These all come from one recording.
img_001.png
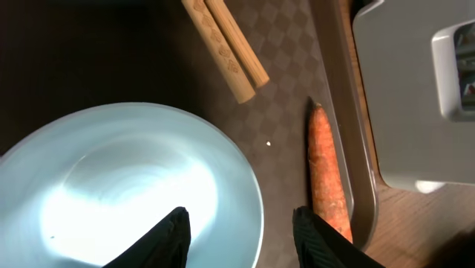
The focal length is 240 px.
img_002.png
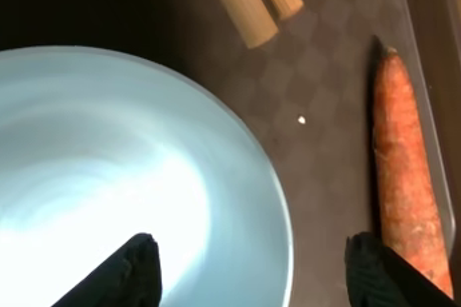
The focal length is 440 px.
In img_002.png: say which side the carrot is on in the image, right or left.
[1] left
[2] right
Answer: 2
